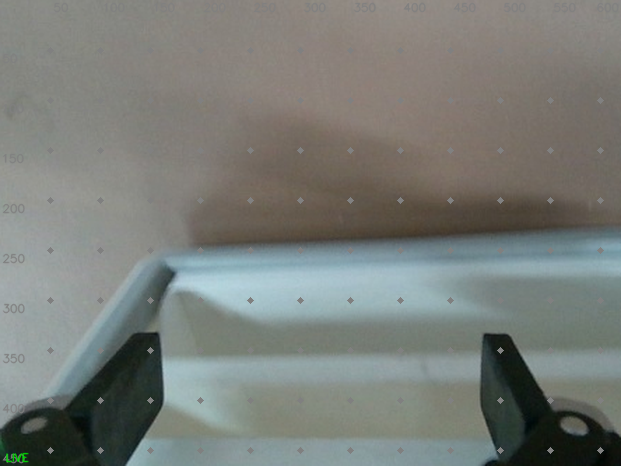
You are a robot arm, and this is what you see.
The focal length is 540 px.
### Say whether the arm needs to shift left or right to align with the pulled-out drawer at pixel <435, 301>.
right

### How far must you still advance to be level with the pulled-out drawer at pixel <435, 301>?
around 4 inches

